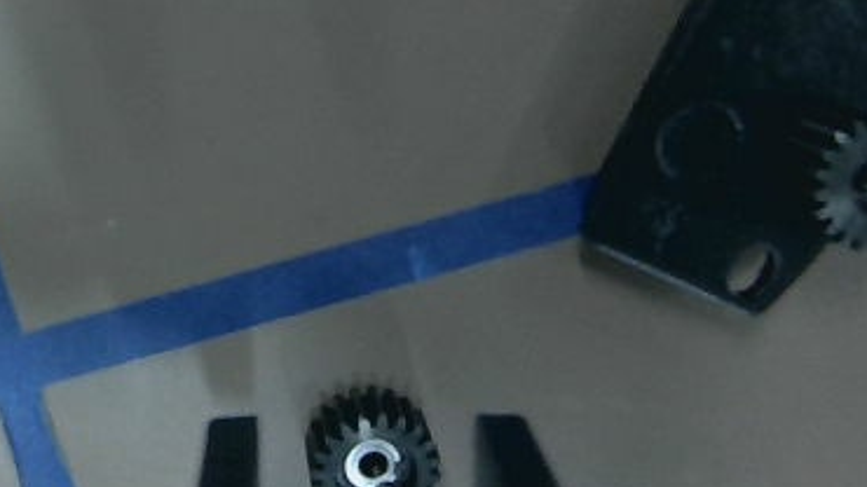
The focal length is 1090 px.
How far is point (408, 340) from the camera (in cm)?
19.0
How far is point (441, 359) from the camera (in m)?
0.19
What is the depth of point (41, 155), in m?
0.18
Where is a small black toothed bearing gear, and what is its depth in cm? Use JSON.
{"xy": [373, 453], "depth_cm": 19.1}
